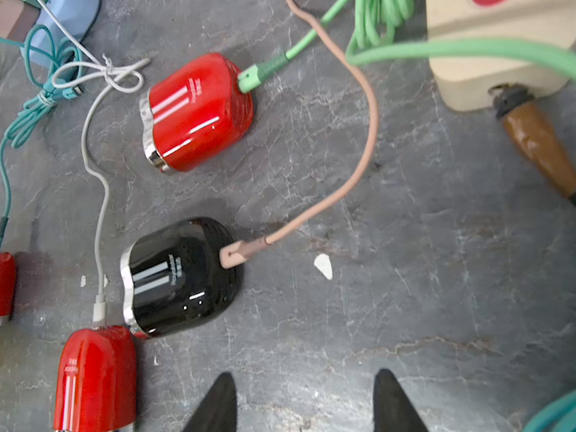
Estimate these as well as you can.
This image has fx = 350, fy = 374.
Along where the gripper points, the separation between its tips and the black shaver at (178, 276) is 3.1 in.
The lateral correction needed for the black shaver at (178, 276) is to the left.
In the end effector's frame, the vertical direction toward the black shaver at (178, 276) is down.
